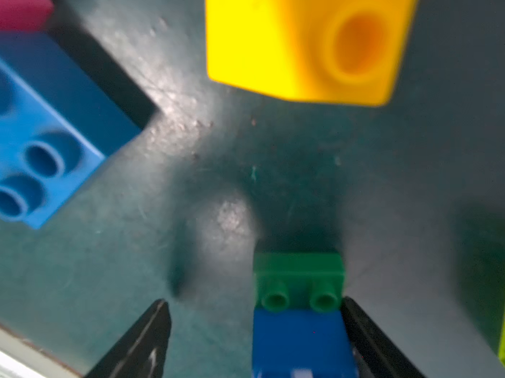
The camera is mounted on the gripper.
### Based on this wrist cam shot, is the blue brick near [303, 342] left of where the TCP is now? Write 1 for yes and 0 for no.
0

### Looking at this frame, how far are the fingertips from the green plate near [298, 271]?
1.2 inches.

